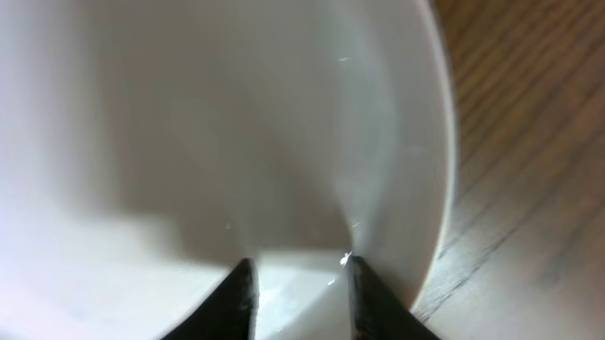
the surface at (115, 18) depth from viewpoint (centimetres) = 9
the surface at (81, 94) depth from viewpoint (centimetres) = 10
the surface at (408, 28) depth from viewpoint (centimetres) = 9
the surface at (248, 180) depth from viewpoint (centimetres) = 11
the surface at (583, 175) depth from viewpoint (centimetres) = 10
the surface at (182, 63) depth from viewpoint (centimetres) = 9
